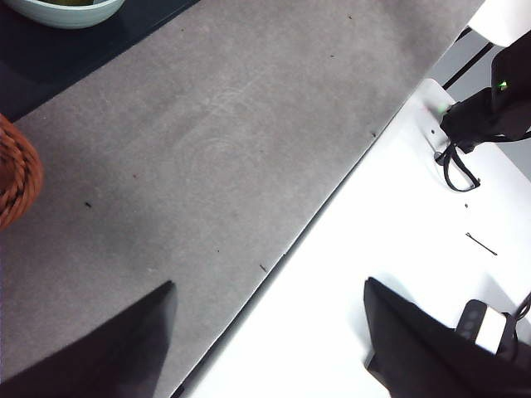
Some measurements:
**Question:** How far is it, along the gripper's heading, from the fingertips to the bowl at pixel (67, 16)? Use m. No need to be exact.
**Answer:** 0.24 meters

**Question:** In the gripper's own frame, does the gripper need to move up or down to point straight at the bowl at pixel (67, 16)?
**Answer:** up

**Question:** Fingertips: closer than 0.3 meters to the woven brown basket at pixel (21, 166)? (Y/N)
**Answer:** Y

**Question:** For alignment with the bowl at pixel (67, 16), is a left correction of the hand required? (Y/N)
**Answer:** Y

